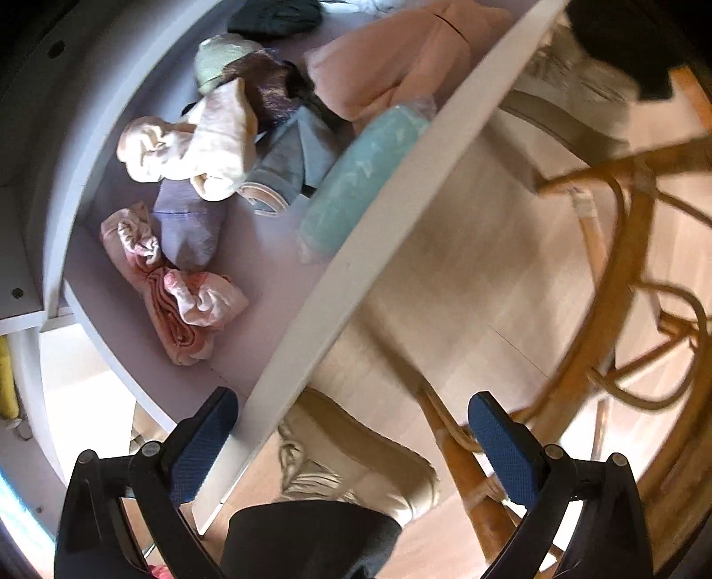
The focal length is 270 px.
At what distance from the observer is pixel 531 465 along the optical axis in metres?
0.055

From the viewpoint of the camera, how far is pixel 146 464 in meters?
0.048

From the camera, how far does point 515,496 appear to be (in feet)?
0.188

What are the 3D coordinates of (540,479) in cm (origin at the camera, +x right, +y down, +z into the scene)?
(5.1, 4.7, 5.0)

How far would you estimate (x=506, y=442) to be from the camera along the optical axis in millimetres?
71

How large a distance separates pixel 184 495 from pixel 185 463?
11 mm

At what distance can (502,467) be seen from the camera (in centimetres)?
7.0

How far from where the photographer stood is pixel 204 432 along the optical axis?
0.074m

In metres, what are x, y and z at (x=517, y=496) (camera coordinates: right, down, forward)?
(0.050, 0.058, 0.056)

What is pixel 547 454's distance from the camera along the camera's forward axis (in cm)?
5.7

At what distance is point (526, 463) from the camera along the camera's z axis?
57 millimetres

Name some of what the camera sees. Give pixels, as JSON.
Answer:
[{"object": "rattan chair", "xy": [614, 267]}, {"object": "wooden floor", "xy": [467, 290]}, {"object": "peach garment", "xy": [401, 58]}, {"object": "teal roll", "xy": [356, 178]}, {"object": "open white drawer", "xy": [378, 232]}]
